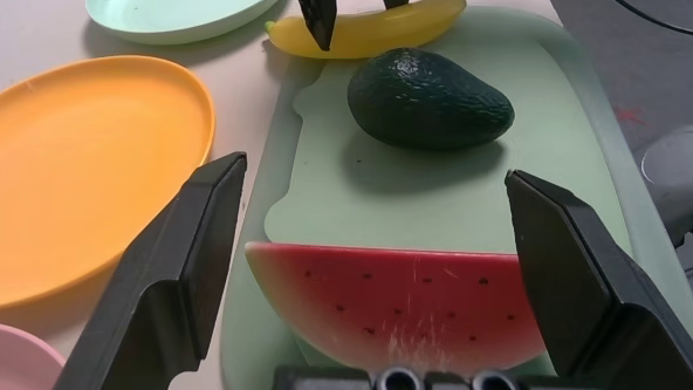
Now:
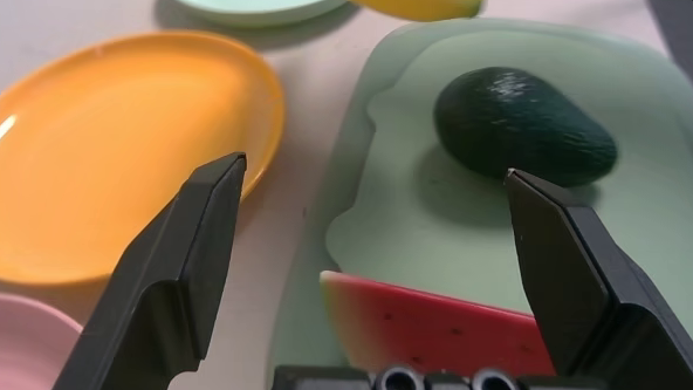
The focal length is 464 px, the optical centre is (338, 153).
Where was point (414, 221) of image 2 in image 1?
[344, 197]
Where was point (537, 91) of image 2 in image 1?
[433, 65]
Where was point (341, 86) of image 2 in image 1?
[269, 87]
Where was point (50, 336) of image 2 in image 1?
[9, 352]
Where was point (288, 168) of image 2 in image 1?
hidden
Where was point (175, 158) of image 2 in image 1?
[116, 175]
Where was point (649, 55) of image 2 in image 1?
[540, 23]
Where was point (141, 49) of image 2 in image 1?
[72, 78]
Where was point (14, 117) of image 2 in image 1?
out of view
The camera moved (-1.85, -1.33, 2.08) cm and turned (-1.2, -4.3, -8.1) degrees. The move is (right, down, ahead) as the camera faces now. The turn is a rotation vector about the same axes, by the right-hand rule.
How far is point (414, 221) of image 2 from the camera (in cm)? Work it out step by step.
Same point in image 1: (344, 197)
Lens distortion: small
With the camera's turn undone = (344, 197) rotated by (1.2, 4.3, 8.1) degrees = (373, 190)
Parallax in x = 373 - 414 = -41 px
Pixels from centre = 373 - 338 = 35 px
Depth = (focal length * move right - pixels from centre * move ahead) / parallax = (464 * (-1.85) - 35 * 2.08) / (-41) = (-858.4 - 72.8) / (-41) = -931.2 / (-41) = 22.7 cm
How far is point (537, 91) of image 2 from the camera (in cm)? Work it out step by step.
Same point in image 1: (433, 65)
Lens distortion: small
With the camera's turn undone = (433, 65) rotated by (1.2, 4.3, 8.1) degrees = (483, 70)
Parallax in x = 483 - 537 = -54 px
Pixels from centre = 483 - 338 = 145 px
Depth = (focal length * move right - pixels from centre * move ahead) / parallax = (464 * (-1.85) - 145 * 2.08) / (-54) = (-858.4 - 301.6) / (-54) = -1160 / (-54) = 21.5 cm
